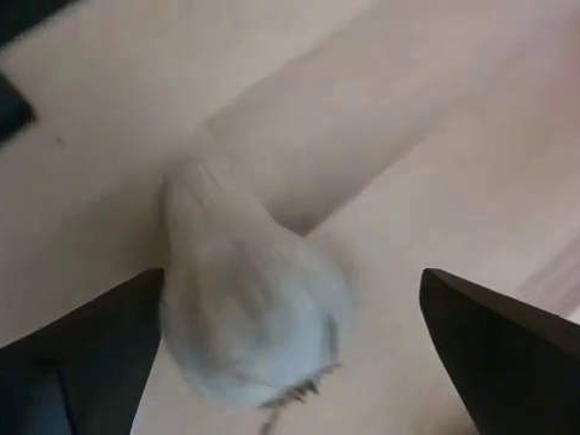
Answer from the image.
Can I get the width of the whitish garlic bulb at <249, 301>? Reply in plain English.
The whitish garlic bulb at <249, 301> is roughly 0.053 m across.
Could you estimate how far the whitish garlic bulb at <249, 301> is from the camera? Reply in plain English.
In camera coordinates, the whitish garlic bulb at <249, 301> has a depth of 0.095 m.
